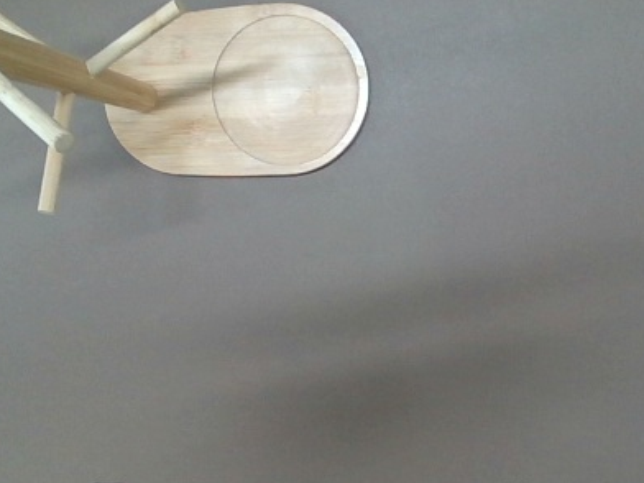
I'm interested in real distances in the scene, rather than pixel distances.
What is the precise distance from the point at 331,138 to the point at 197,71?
0.121 meters

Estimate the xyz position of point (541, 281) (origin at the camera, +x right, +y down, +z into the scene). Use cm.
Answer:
(18.3, 3.4, 52.1)

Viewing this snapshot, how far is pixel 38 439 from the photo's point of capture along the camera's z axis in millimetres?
583

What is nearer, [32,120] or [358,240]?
[32,120]

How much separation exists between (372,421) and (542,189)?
244 millimetres

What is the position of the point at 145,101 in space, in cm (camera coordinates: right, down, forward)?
(-13.7, -11.0, 50.7)

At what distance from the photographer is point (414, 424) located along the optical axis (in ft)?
1.791

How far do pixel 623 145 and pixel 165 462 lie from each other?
1.568 ft

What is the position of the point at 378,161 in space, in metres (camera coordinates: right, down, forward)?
(0.047, -0.065, 0.523)

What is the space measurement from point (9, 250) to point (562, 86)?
1.595 ft

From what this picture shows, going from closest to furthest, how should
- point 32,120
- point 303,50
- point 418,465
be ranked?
point 32,120 → point 303,50 → point 418,465

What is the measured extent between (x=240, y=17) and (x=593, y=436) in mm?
457

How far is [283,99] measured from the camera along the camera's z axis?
519mm

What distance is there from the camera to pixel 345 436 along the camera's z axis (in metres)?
0.553

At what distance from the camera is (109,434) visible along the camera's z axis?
57.6 cm

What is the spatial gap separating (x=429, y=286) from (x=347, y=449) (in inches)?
6.37

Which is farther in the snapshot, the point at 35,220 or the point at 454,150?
the point at 35,220

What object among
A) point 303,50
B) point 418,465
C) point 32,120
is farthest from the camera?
point 418,465

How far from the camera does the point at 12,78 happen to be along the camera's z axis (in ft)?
1.135

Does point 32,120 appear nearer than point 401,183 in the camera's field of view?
Yes

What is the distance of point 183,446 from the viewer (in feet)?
1.870

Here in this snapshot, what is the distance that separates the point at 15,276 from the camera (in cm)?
56.7

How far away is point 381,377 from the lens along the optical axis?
54.4 centimetres
